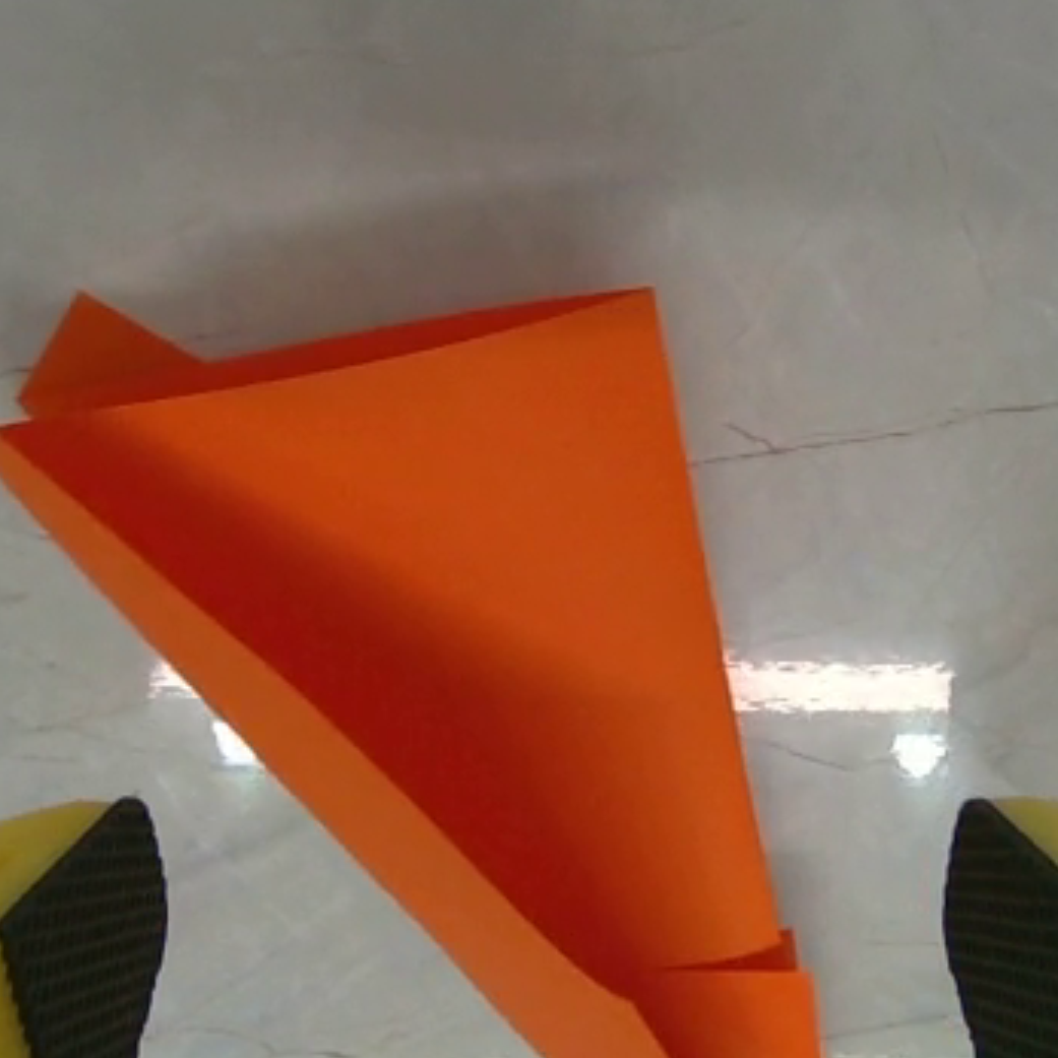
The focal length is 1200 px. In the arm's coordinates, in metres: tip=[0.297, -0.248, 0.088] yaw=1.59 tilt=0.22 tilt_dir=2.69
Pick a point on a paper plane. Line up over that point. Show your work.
Paper plane: at (468, 620)
Spot straight below the gripper: (498, 574)
Gap right in the picture ≈ -0.004 m
Gap up in the picture ≈ -0.006 m
Picture right, in the arm's axes = (cos(yaw), sin(yaw)) = (cos(1.59), sin(1.59)) = (-0.019, 1.000)
Picture up, in the arm's axes = (-sin(yaw), cos(yaw)) = (-1.000, -0.019)
Move = gap right × picture right + gap up × picture up = -0.004 × (-0.019, 1.000) + (-0.006) × (-1.000, -0.019) = (0.006, -0.004) m
Goal = tip + move = (0.297, -0.248) + (0.006, -0.004) = (0.303, -0.252) m
Distance to move = √(0.006² + (-0.004)²) = 0.007 m
Lined up already (within 0.02 m)? 0.007 < 0.02, so yes
